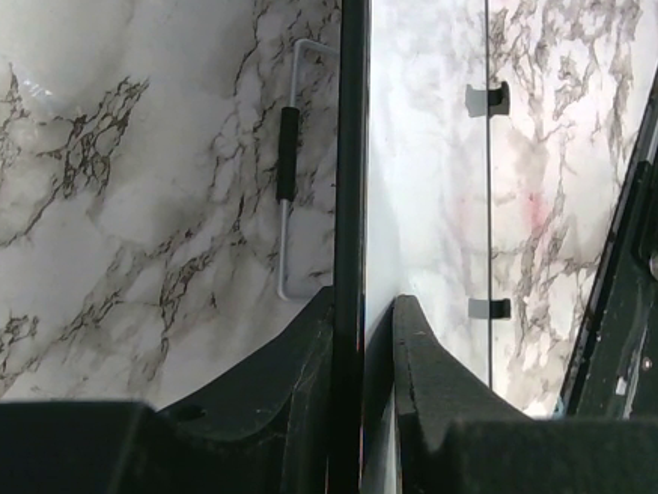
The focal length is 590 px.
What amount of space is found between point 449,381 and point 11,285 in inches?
9.00

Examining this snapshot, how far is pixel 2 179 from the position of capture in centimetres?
26.1

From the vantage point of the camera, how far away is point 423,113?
16.9 centimetres

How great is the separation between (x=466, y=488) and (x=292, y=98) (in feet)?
1.076

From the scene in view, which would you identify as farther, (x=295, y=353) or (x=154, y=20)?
(x=154, y=20)

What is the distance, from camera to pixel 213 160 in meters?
0.315

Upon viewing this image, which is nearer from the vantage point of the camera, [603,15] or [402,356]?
[402,356]

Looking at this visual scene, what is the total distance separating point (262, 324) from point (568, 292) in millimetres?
284

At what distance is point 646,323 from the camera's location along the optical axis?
538 millimetres

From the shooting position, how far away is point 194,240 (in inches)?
12.02

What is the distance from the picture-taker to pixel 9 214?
26.2cm

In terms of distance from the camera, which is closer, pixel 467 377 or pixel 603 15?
pixel 467 377

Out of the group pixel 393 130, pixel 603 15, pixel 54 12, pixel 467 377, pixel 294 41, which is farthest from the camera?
pixel 603 15

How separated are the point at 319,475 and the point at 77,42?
0.820 feet

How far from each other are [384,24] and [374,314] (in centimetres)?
7.0

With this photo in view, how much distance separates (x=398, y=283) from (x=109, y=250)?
0.184m

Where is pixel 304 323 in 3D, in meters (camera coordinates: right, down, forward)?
(-0.005, 0.015, 0.121)

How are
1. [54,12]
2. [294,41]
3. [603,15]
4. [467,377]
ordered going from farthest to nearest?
[603,15]
[294,41]
[54,12]
[467,377]

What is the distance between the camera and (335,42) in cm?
36.4

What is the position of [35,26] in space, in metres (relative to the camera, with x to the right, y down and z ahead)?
(-0.130, -0.098, 0.273)

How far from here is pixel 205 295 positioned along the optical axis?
306mm

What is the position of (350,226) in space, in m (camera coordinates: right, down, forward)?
(0.004, -0.004, 0.115)

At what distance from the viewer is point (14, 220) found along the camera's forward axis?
0.262m
